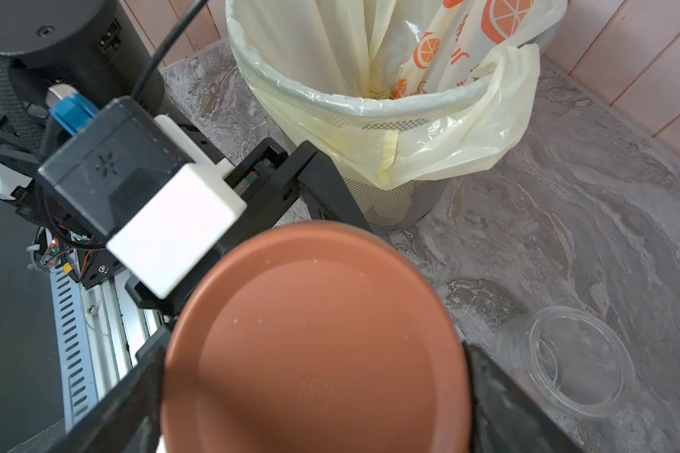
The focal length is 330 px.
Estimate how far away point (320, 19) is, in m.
0.386
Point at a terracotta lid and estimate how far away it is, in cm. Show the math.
Pixel: (315, 375)
Edge pixels: (169, 349), (461, 349)
Span in pixels = 461 − 169 = 292 px
Actual span ≈ 7.6 cm
Distance from the camera = focal length × actual span / span in pixels = 330 × 7.6 / 292 = 8.6 cm
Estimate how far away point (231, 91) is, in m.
0.618
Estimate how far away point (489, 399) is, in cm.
7.7
